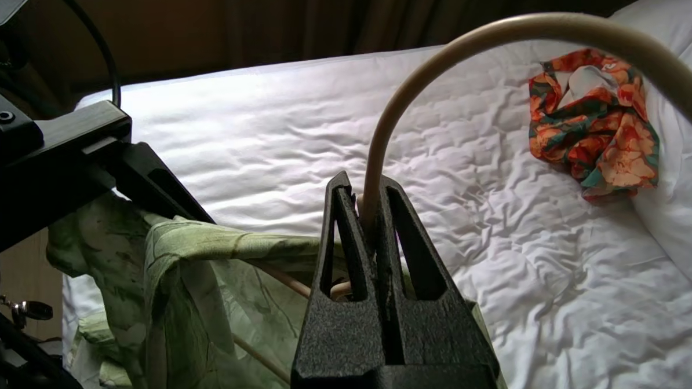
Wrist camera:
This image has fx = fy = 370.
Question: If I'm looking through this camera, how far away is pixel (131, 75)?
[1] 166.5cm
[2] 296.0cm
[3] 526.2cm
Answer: 1

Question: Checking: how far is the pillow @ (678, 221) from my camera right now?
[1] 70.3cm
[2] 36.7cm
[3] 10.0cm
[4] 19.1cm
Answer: 1

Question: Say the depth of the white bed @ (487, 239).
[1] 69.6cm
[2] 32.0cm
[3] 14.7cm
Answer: 1

